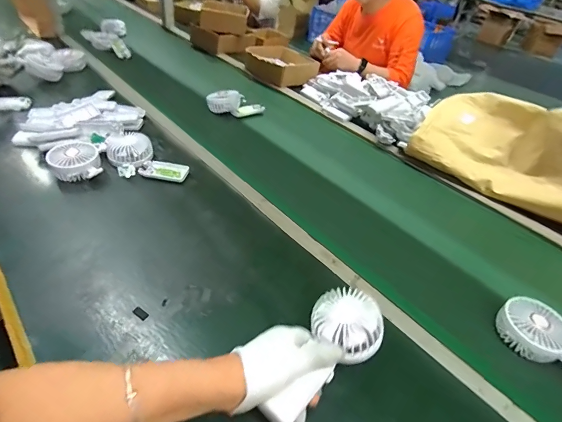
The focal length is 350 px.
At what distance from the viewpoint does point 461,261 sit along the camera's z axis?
62.2 centimetres

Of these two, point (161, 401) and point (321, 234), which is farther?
point (321, 234)

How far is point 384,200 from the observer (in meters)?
0.72

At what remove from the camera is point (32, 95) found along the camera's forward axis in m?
0.97

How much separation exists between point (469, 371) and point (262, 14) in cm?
183.5

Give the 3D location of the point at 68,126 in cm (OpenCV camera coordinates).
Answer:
(-46.9, -18.6, 77.4)

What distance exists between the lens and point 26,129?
2.544ft

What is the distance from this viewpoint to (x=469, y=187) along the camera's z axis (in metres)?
0.81

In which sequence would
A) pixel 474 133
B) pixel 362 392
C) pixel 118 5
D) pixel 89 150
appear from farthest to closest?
pixel 118 5 → pixel 474 133 → pixel 89 150 → pixel 362 392

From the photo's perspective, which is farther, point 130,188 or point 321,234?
point 321,234

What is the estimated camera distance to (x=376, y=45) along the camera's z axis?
1341 millimetres

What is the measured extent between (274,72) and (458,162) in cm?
64.4

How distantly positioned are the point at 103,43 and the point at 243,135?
686 mm

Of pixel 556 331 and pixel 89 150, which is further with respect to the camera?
pixel 89 150

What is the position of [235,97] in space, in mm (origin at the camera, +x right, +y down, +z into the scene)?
(-124, -308, 956)

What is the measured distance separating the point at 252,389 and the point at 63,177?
21.25 inches

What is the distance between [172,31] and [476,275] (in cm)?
148.4

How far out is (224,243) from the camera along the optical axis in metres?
0.62

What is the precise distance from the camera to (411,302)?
2.128 feet

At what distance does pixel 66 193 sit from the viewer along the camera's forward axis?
0.66m

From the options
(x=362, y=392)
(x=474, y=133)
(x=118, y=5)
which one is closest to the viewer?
(x=362, y=392)

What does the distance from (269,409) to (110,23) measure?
1.47m

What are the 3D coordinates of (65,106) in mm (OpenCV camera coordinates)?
(-506, -244, 821)
